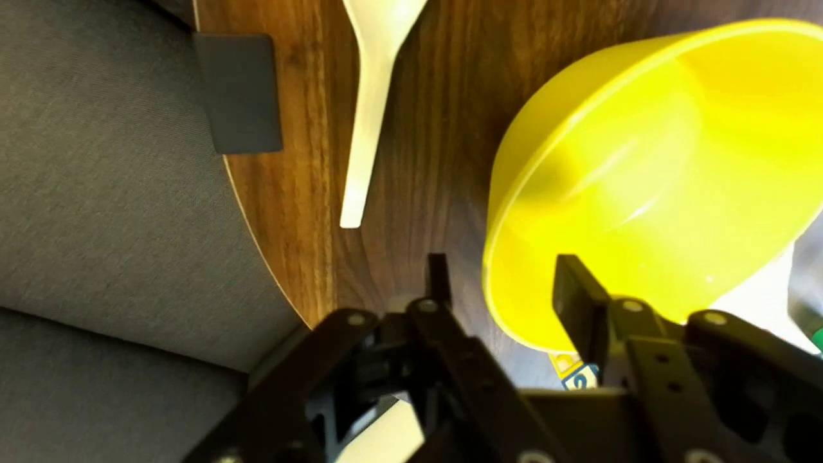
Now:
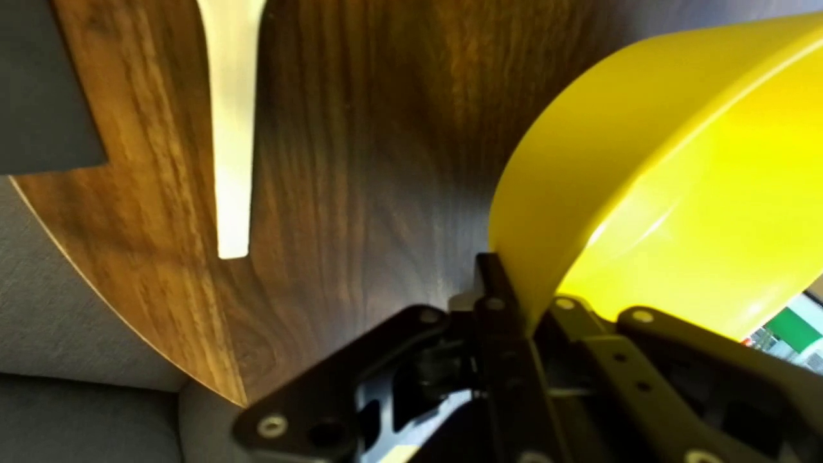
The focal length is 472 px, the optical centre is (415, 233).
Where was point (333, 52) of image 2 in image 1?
[439, 80]
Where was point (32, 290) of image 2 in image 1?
[142, 266]
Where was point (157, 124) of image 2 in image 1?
[317, 126]
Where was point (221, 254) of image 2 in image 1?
[341, 224]
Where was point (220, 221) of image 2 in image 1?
[345, 198]
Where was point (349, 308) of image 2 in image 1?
hidden
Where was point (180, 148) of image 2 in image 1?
[328, 143]
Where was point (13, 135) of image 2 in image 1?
[233, 129]
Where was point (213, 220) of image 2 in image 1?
[340, 197]
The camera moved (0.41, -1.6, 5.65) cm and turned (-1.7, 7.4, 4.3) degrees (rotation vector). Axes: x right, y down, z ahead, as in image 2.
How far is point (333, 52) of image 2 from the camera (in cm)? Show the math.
Match in image 1: (439, 80)
Lens distortion: small
Corrected for the turn = (439, 80) rotated by (1.7, -7.4, -4.3) degrees = (366, 65)
Parallax in x = 366 - 333 = 33 px
Pixels from centre = 366 - 415 = -49 px
Depth = (focal length * move right - pixels from centre * move ahead) / parallax = (472 * 0.41 - (-49) * 5.65) / 33 = (193.52 - (-276.85)) / 33 = 470.37 / 33 = 14.3 cm
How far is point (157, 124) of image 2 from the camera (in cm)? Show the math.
Match in image 1: (317, 126)
Lens distortion: small
Corrected for the turn = (317, 126) rotated by (1.7, -7.4, -4.3) degrees = (242, 117)
Parallax in x = 242 - 157 = 85 px
Pixels from centre = 242 - 415 = -173 px
Depth = (focal length * move right - pixels from centre * move ahead) / parallax = (472 * 0.41 - (-173) * 5.65) / 85 = (193.52 - (-977.45)) / 85 = 1170.97 / 85 = 13.8 cm
